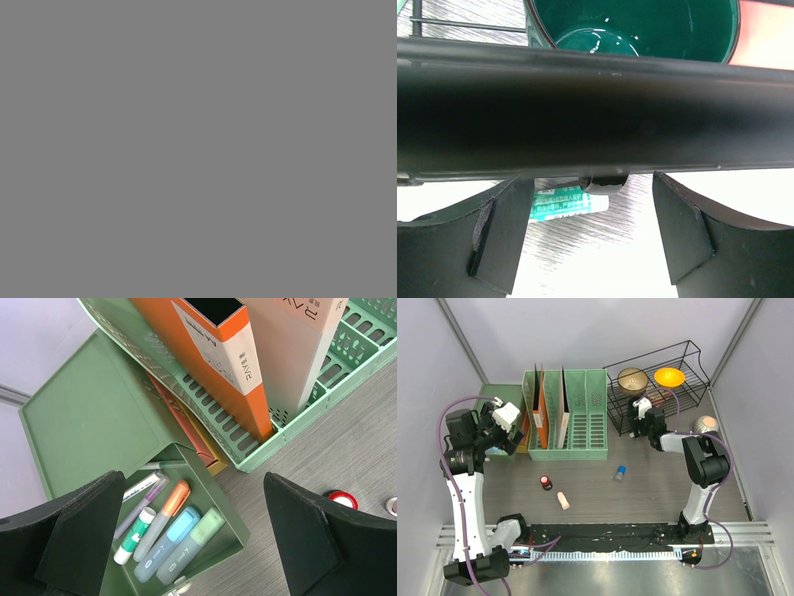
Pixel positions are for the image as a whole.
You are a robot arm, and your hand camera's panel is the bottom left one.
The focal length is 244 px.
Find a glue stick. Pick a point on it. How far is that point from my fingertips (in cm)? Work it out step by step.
Where the fingertips would meet: pixel (193, 478), depth ≈ 14.9 cm
Glue stick: pixel (137, 533), depth ≈ 31.2 cm
Ahead = object depth - fingertip depth = 31.2 - 14.9 = 16.3 cm
Right of the fingertips ≈ -7.5 cm
Down from the fingertips ≈ 9.1 cm
Straight-line distance = √(ahead² + right² + down²) = √(16.3² + (-7.5)² + 9.1²) = 20.1 cm
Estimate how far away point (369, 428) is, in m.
0.37
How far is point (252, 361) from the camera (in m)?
0.18
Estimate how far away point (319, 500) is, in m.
0.10
